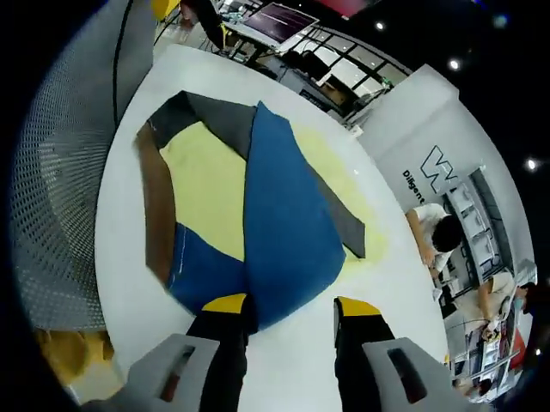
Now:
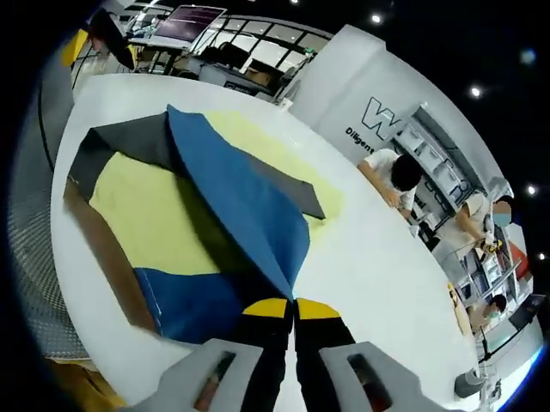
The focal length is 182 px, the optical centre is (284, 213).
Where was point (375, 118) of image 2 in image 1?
[434, 168]
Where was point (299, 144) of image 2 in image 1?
[361, 178]
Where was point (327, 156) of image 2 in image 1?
[383, 197]
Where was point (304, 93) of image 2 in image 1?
[374, 123]
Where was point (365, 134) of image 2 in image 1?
[420, 181]
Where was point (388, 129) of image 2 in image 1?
[442, 182]
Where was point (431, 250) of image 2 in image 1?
[445, 317]
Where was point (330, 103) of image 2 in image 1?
[395, 141]
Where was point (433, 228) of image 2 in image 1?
[453, 295]
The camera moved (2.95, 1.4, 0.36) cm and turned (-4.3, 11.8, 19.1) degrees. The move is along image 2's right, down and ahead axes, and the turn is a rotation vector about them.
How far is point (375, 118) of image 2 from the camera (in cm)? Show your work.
In image 1: (434, 168)
Lens distortion: too large to triangulate
Depth by eye: about 209.8 cm
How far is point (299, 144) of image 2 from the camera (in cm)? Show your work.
In image 1: (361, 178)
Lens distortion: too large to triangulate
Depth by eye: about 56.3 cm
